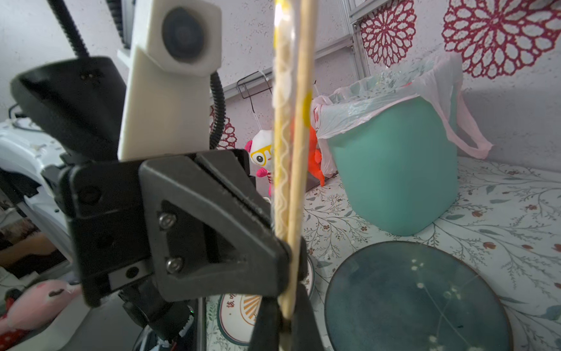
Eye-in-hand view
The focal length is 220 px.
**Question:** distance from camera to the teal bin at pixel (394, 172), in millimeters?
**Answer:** 354 mm.

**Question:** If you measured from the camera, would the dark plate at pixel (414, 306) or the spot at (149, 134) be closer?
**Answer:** The spot at (149, 134).

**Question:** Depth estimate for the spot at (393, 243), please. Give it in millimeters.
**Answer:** 376 mm.

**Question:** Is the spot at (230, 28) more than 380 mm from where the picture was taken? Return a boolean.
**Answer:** True

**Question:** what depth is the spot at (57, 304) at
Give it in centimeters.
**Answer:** 55 cm.

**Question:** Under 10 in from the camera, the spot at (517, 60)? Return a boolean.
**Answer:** False

